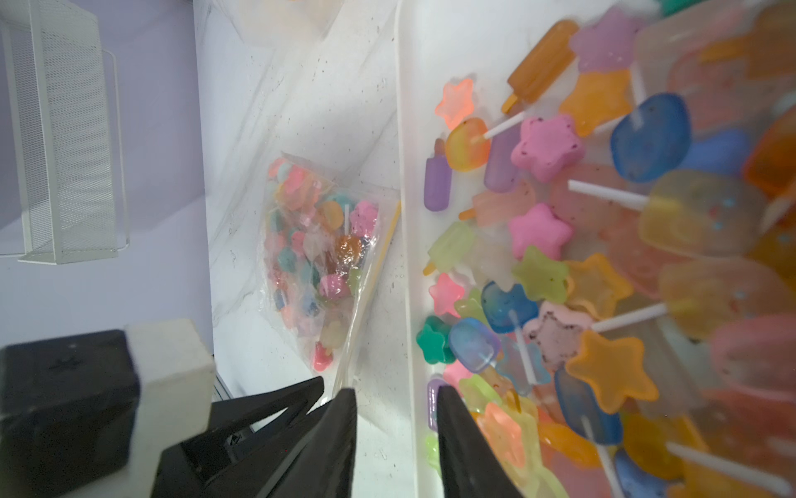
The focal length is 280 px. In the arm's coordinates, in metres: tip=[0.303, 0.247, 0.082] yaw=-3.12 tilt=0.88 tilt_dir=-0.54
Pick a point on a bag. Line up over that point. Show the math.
Bag: at (318, 267)
Going straight down, the gripper lands at: (470, 357)
Offset right in the image ≈ -0.138 m
Offset up in the image ≈ 0.027 m
Image right, in the arm's axes = (cos(yaw), sin(yaw)) = (cos(-3.12), sin(-3.12)) = (-1.000, -0.022)
Image up, in the arm's axes = (-sin(yaw), cos(yaw)) = (0.022, -1.000)
Move = offset right × image right + offset up × image up = -0.138 × (-1.000, -0.022) + 0.027 × (0.022, -1.000) = (0.139, -0.024) m
New position = tip + move = (0.303, 0.247) + (0.139, -0.024) = (0.442, 0.223) m
Length of the move = √(0.139² + (-0.024)²) = 0.141 m
Lined up to begin with (within 0.02 m)? 0.141 ≥ 0.02, so no
